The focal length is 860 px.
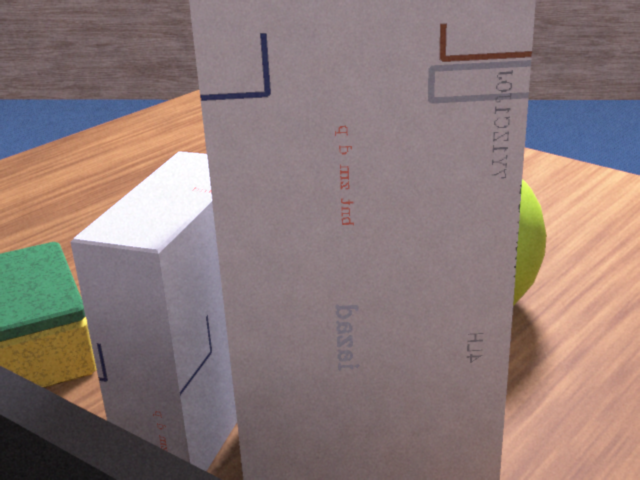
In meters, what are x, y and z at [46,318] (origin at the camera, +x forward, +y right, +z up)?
(0.309, -0.099, -0.028)

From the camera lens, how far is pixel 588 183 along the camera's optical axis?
46.1 centimetres

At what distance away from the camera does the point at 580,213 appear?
430mm

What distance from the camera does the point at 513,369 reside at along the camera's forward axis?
0.320 metres

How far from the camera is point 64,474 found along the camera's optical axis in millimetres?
185

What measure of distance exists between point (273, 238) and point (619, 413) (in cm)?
16.1

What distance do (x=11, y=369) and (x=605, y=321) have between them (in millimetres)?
230

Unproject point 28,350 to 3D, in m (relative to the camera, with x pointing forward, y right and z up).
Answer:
(0.311, -0.106, -0.040)

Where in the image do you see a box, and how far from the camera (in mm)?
[160, 312], 240 mm

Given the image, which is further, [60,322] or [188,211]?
[60,322]

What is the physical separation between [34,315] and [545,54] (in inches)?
94.81

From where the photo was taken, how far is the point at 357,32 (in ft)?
0.584

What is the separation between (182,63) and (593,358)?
2485 mm

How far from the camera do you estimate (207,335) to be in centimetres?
26.7

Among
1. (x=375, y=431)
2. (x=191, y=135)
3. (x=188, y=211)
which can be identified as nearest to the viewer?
(x=375, y=431)

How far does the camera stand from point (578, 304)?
14.05 inches

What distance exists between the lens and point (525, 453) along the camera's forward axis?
0.280 m

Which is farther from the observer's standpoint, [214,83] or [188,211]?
[188,211]
